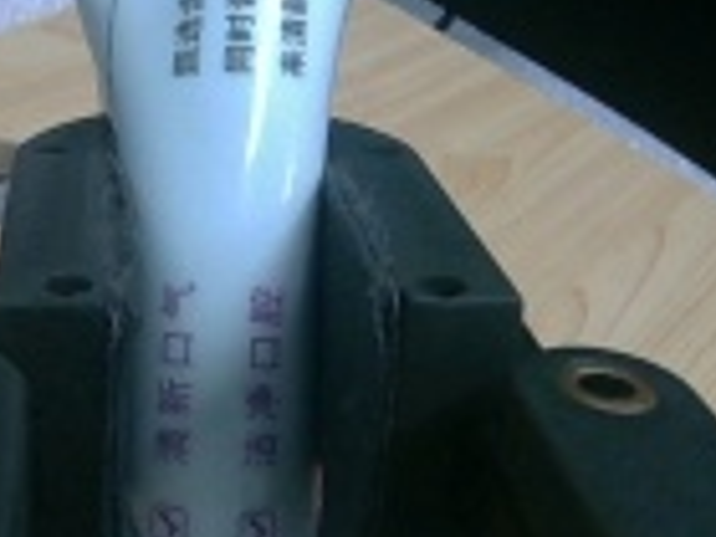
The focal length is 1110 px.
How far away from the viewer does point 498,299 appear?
8.1cm

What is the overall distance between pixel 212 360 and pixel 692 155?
4.326 feet

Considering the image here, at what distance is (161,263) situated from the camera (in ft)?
0.296

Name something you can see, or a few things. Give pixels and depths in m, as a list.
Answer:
- white sachet [217,79]: 0.089 m

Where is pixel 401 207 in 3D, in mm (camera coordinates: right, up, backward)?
(3, 5, -93)

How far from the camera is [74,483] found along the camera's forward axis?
0.263ft

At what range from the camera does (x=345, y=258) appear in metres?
0.089

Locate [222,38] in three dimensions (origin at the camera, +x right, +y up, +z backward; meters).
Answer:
(-0.011, 0.018, -0.088)

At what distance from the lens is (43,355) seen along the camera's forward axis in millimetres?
76

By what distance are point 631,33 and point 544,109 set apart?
2.774 ft

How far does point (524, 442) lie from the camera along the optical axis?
7.6cm

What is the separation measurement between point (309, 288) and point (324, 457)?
0.045 ft

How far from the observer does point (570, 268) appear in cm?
45.2

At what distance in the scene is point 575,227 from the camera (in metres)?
0.471
